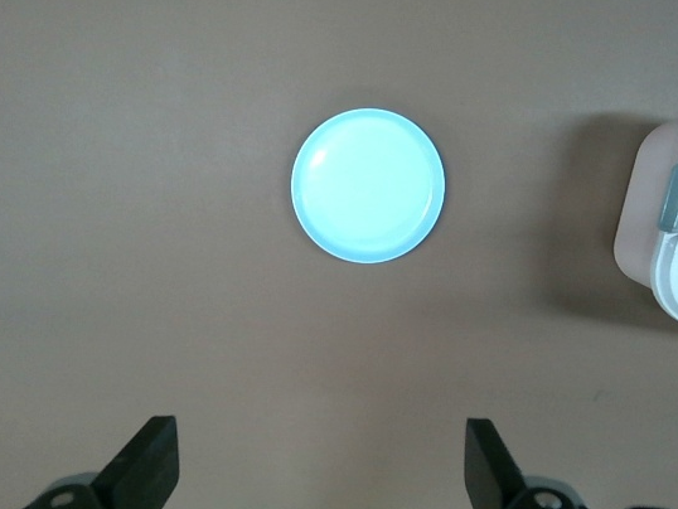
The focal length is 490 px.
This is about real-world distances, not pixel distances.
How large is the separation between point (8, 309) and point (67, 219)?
15.3cm

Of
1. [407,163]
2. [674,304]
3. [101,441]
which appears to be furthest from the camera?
[101,441]

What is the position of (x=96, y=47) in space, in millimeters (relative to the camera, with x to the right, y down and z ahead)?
(-295, -253, 602)

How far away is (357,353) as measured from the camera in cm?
64.6

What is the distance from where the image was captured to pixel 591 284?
61.5cm

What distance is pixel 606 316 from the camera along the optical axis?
2.038 feet

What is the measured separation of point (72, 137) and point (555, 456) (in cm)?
76.2

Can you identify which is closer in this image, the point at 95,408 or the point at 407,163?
the point at 407,163

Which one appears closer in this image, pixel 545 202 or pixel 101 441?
pixel 545 202

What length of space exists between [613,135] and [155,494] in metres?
0.63

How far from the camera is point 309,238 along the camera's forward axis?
2.052 feet

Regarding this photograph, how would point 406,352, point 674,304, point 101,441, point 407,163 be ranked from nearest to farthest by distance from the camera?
point 674,304 < point 407,163 < point 406,352 < point 101,441

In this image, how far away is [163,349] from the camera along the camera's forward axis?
0.66 metres

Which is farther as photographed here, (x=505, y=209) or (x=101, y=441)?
(x=101, y=441)

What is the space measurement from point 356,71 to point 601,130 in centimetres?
30.8

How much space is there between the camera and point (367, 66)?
589 millimetres

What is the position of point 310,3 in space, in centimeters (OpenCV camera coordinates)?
(-3.3, -29.8, 58.1)

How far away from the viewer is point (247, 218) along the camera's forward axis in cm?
62.6

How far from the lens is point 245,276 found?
0.64 metres

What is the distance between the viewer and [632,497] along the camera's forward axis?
659 millimetres

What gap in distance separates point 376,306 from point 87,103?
44.3cm

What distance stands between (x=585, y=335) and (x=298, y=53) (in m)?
0.51

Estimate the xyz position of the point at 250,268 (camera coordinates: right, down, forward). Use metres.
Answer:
(-0.114, 0.019, 0.636)
